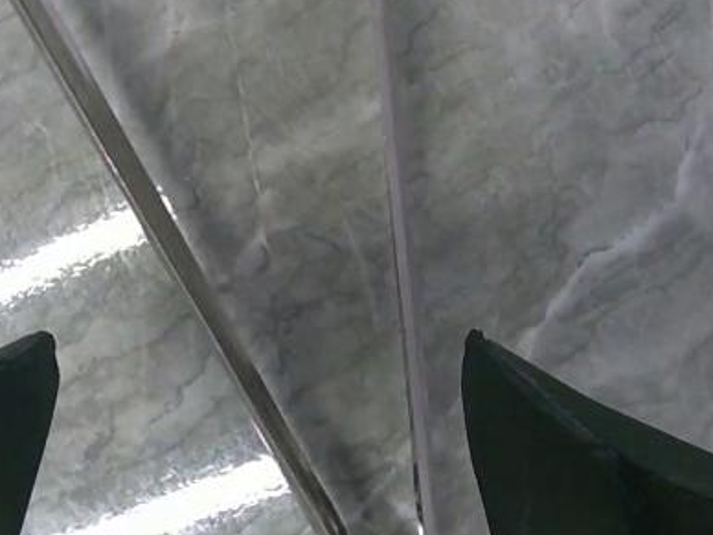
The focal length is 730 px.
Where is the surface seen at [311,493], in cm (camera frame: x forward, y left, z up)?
(19.0, 1.2, -5.9)

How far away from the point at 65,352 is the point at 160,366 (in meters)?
0.026

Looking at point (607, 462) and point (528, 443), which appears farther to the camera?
point (528, 443)

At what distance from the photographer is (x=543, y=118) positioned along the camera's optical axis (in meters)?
0.178

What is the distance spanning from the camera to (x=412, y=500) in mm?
190

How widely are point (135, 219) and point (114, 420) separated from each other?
0.177 ft

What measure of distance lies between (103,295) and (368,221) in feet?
0.232

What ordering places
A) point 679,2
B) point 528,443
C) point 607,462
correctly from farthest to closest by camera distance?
point 679,2
point 528,443
point 607,462

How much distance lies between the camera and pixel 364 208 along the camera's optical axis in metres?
0.180

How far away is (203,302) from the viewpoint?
7.18 inches

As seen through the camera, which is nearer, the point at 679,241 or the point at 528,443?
the point at 528,443

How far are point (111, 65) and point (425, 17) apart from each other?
0.256ft

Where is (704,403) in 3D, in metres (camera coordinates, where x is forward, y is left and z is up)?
(0.187, -0.085, -0.034)

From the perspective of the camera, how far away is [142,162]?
0.178 metres

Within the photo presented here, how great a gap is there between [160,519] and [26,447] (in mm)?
72

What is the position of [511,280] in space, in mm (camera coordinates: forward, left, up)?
(183, -38, -3)

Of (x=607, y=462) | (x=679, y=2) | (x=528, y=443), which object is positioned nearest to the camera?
(x=607, y=462)

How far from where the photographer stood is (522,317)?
0.604 ft

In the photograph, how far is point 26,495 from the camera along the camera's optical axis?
128mm

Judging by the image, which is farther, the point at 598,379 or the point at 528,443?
the point at 598,379

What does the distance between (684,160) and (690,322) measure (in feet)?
0.129

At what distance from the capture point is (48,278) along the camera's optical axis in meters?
0.182

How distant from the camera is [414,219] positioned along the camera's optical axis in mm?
181
